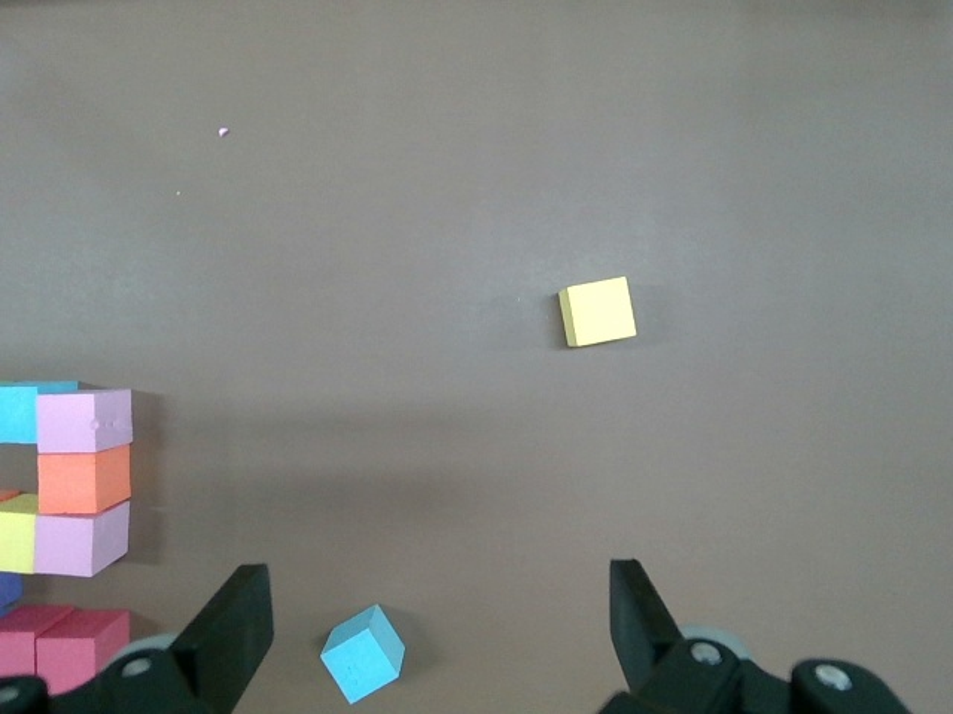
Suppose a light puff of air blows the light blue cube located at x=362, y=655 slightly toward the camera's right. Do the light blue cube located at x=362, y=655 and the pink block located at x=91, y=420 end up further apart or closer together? Further apart
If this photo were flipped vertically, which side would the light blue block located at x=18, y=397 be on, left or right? Left
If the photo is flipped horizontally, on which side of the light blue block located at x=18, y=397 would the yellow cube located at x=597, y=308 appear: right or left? Left
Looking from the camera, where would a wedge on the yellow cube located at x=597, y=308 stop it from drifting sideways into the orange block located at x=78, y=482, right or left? Left
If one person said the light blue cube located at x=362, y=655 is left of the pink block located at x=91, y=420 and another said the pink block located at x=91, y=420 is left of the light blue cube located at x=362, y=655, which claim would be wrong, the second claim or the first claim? The first claim
